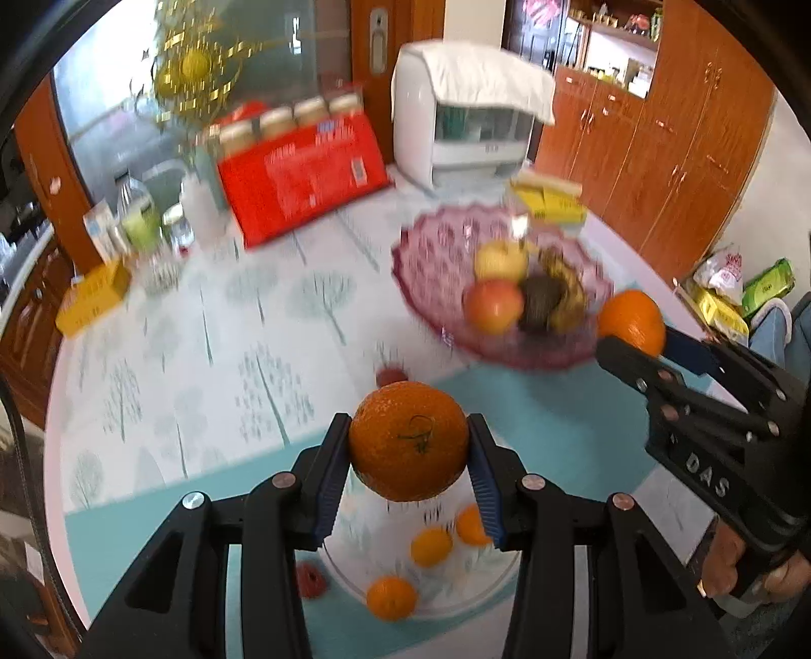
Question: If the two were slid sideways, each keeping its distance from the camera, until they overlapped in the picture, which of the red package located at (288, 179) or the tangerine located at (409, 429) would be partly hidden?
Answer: The red package

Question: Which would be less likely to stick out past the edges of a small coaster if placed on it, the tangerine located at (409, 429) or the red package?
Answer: The tangerine

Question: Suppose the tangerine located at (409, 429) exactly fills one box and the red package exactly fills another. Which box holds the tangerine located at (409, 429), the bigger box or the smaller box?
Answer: The smaller box

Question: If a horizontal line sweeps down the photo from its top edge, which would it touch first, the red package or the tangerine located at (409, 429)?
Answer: The red package

